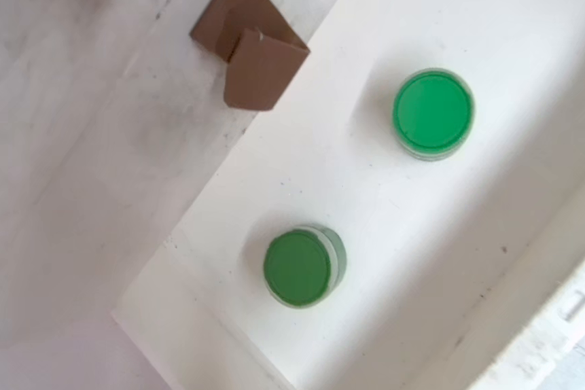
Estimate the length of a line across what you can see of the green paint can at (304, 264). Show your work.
Real size ≈ 3.2 cm
Endpoints: (288, 231), (321, 298)
Size in pixels = √((321 - 288)² + (298 - 231)²) = 75 px
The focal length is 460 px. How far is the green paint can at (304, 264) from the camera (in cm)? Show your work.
Depth = focal length · real size / size in pixels = 460 · 3.2 / 75 = 19.6 cm
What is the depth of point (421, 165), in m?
0.224
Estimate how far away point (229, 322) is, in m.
0.253
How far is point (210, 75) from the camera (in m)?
0.145
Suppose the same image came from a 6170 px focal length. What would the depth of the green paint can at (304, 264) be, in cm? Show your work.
Depth = focal length · real size / size in pixels = 6170 · 3.2 / 75 = 263.3 cm
